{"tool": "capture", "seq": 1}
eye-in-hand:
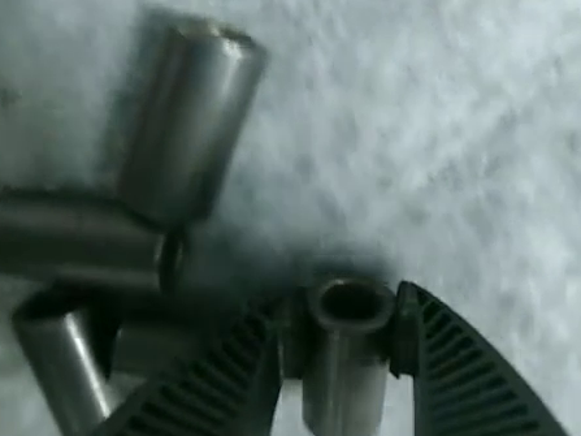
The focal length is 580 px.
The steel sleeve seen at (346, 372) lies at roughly 11.2cm from the camera.
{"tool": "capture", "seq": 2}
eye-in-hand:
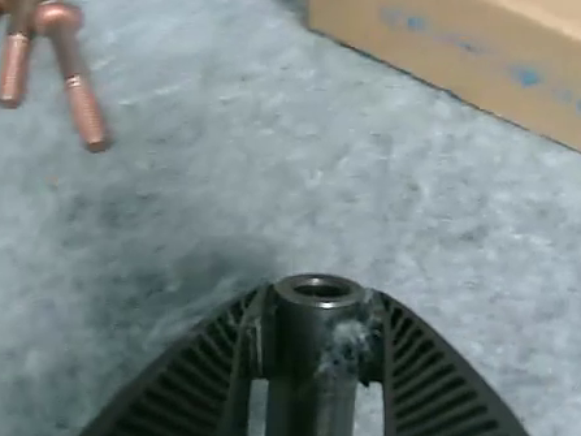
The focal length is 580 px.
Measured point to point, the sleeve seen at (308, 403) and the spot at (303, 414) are 0.3cm apart.
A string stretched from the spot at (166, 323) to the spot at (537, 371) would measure 11.7cm.
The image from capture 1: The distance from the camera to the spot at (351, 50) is 10.5cm.
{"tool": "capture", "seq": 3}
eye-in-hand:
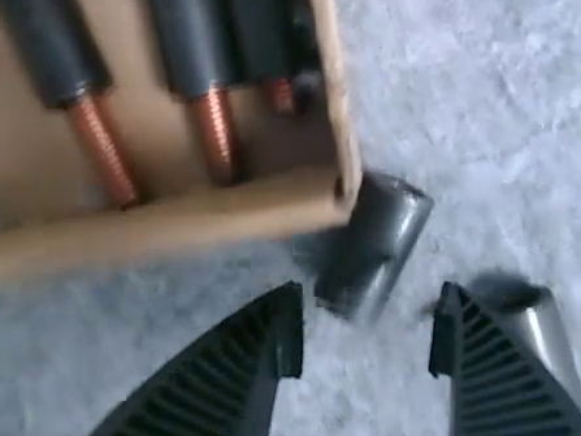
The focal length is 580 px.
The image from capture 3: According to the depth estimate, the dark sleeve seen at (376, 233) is 13.3cm from the camera.
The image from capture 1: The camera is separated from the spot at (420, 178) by 11.3cm.
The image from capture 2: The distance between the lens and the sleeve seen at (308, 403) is 11.4cm.
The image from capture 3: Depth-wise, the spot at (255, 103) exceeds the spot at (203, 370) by 4.5cm.
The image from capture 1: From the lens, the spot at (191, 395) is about 9.5cm away.
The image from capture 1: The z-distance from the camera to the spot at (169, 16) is 10.8cm.
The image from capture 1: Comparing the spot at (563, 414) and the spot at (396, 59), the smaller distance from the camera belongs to the spot at (396, 59).
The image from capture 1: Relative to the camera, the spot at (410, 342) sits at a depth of 10.7cm.
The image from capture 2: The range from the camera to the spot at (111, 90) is 24.3cm.
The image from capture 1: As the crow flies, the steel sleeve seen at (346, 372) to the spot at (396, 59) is 5.9cm.
